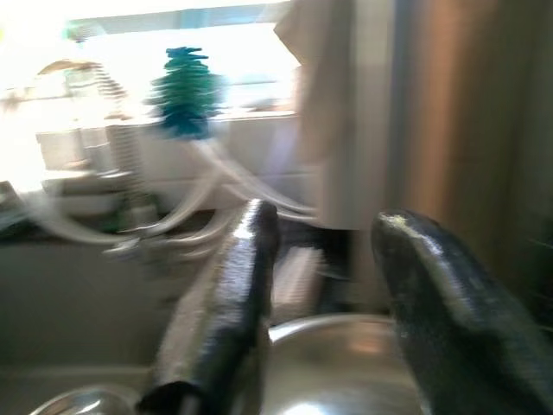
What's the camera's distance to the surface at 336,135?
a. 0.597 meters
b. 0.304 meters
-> b
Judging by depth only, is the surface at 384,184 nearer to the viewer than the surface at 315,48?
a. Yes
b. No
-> a
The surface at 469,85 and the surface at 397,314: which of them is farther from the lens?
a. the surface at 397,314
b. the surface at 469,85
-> b
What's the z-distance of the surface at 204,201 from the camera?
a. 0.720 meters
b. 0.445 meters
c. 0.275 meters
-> b
